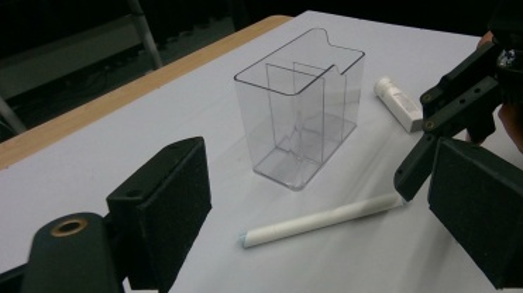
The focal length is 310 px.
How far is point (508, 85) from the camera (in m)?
0.181
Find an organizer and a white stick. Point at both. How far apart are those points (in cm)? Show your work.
Organizer: pixel (295, 148), depth ≈ 25.6 cm
White stick: pixel (267, 234), depth ≈ 24.6 cm
Gap in the image plane ≈ 7.3 cm
Depth gap = 25.6 - 24.6 = 1.0 cm
Total distance = sqrt(gap in the image plane^2 + depth gap^2) = sqrt(7.3^2 + 1.0^2) = 7.4 cm
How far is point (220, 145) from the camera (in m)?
0.345
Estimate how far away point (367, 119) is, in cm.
36.9
